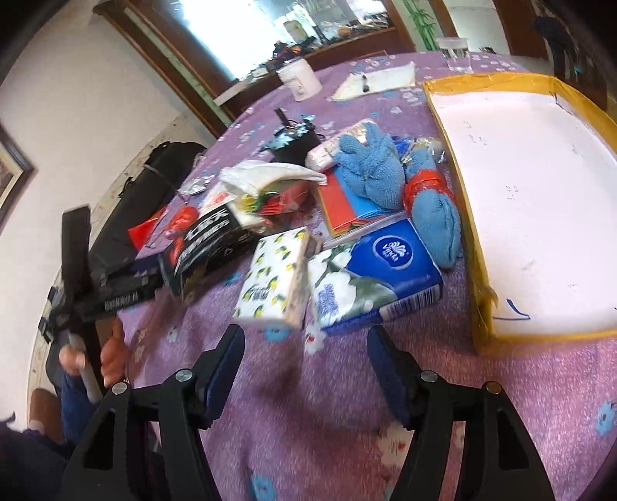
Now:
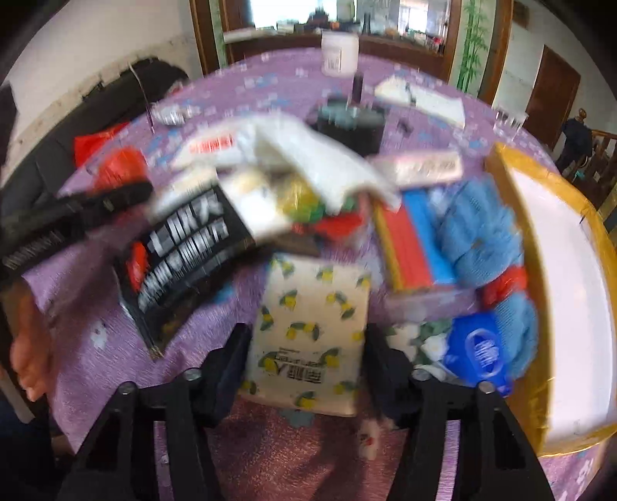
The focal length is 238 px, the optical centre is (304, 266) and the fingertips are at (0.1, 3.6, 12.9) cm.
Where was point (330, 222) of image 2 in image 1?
[268, 207]
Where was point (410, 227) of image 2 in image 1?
[337, 189]
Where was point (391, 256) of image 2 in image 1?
[325, 213]
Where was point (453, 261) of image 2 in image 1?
[366, 196]
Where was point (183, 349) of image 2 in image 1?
[212, 314]
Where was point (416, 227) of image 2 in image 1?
[342, 186]
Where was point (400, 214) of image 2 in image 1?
[330, 183]
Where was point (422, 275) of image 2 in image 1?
[347, 216]
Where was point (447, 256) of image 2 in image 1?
[361, 195]
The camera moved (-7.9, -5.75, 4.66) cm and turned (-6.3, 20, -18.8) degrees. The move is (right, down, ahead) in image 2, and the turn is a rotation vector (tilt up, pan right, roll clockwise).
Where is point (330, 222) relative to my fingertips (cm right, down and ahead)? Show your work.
Match in image 1: (268, 207)
Lens distortion: small
With the camera's turn undone = (268, 207) rotated by (6.3, -20, 18.8) degrees = (203, 145)
Disparity in x = 203 - 330 = -127 px
Pixels from centre = 203 - 304 = -101 px
Depth = (focal length × move right - pixels from centre × move ahead) / disparity = (238 × (-7.9) - (-101) × 4.66) / (-127) = (-1880.2 - (-470.66)) / (-127) = -1409.54 / (-127) = 11.1 cm
Right of the camera = (x - centre x) × depth / focal length = (330 - 304) × 11.1 / 238 = 1.2 cm
Down from the camera = (y - centre y) × depth / focal length = (222 - 266) × 11.1 / 238 = -2.1 cm
From the fingertips = (right, down, depth) - fingertips = (1.2, -2.1, 11.1) - (0.1, 3.6, 12.9) = (1.1, -5.7, -1.8) cm
Between the fingers? no
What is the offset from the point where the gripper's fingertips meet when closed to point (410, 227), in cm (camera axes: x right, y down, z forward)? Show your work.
Match in image 1: (337, 189)
Lens distortion: small
With the camera's turn undone = (337, 189) rotated by (6.3, -20, 18.8) degrees = (283, 161)
Disparity in x = 283 - 410 = -127 px
Pixels from centre = 283 - 304 = -21 px
Depth = (focal length × move right - pixels from centre × move ahead) / disparity = (238 × (-7.9) - (-21) × 4.66) / (-127) = (-1880.2 - (-97.86)) / (-127) = -1782.34 / (-127) = 14.0 cm
Right of the camera ≈ 6.8 cm
Down from the camera ≈ -2.5 cm
From the fingertips = (right, down, depth) - fingertips = (6.8, -2.5, 14.0) - (0.1, 3.6, 12.9) = (6.7, -6.1, 1.1) cm
Between the fingers? no
